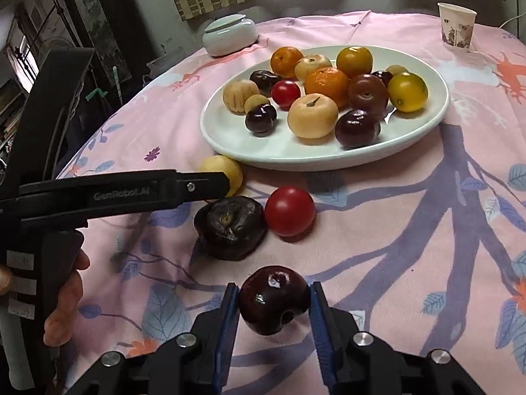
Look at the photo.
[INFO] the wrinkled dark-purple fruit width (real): 0.048 m
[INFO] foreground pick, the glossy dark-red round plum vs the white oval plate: The glossy dark-red round plum
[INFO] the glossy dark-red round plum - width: 0.033 m
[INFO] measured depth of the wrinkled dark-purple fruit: 0.165 m
